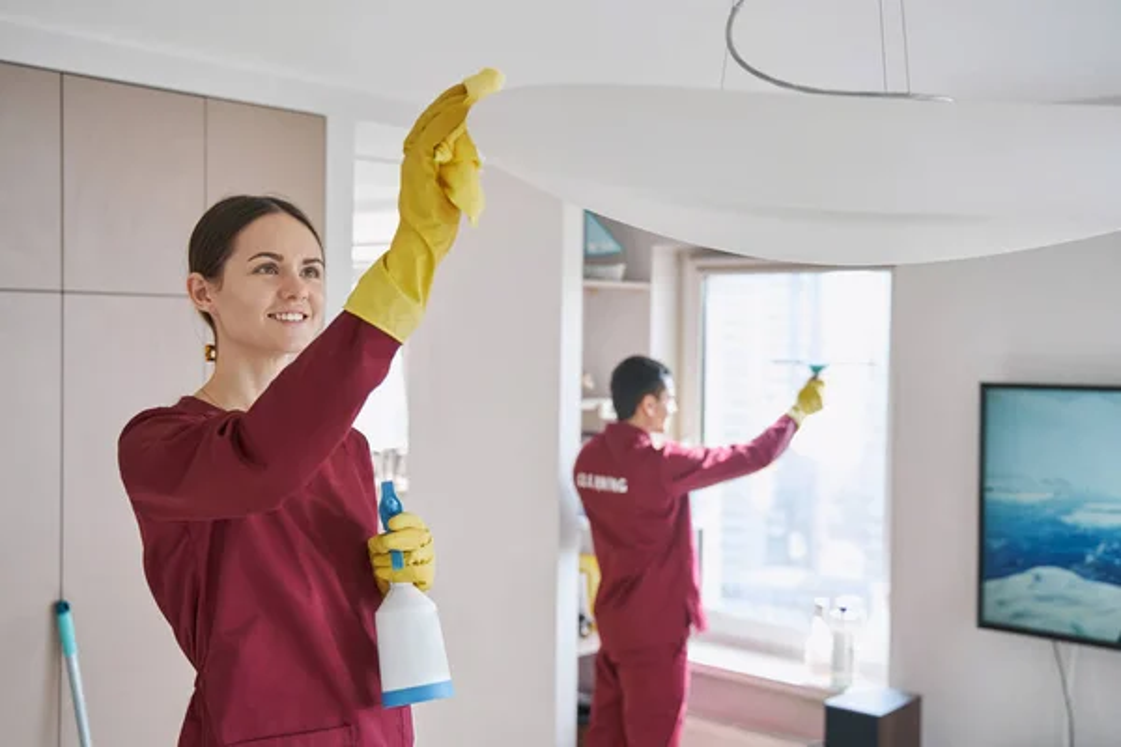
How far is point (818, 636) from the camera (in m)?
4.082
